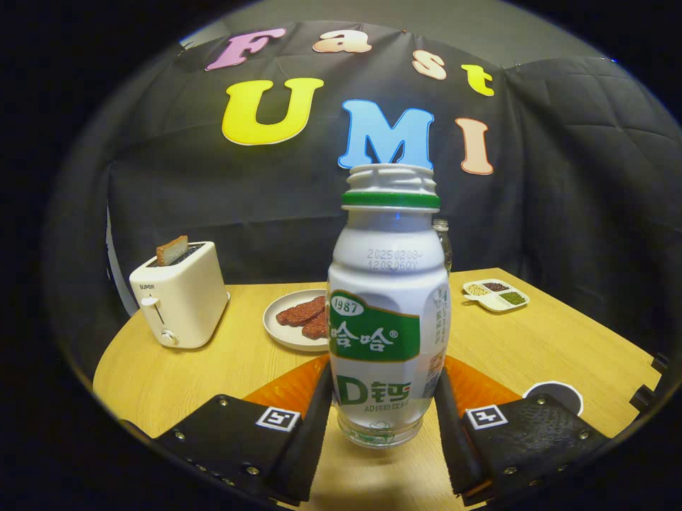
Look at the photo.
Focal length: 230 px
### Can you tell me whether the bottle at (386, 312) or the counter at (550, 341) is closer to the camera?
The bottle is in front.

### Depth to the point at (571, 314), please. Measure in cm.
33.7 centimeters, roughly.

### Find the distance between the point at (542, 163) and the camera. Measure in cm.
Its depth is about 67.6 centimeters.

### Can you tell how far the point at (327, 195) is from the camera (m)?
About 0.682 meters.

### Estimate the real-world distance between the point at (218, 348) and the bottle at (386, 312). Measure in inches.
Around 16.0 inches.

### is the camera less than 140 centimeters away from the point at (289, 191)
Yep.

